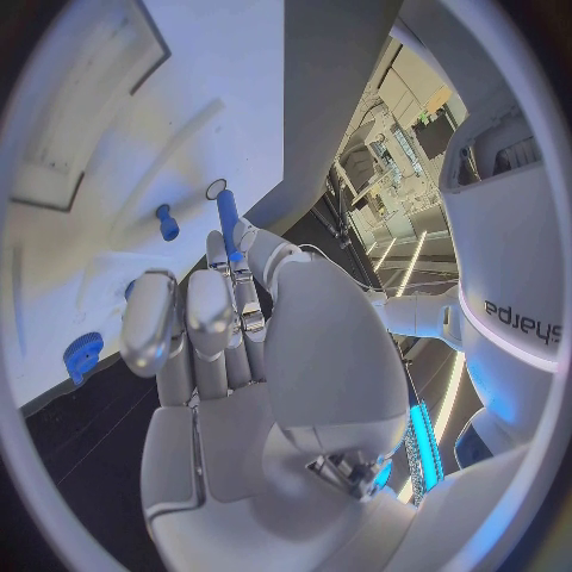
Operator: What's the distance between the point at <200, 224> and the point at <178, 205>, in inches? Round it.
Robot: 2 inches.
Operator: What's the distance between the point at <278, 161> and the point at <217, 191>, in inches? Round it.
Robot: 3 inches.
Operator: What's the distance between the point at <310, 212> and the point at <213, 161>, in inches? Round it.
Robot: 25 inches.
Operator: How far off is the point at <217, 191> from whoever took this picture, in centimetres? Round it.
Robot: 14 centimetres.
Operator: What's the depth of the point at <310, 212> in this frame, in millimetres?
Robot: 677 millimetres.
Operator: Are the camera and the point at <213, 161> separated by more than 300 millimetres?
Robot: Nope.
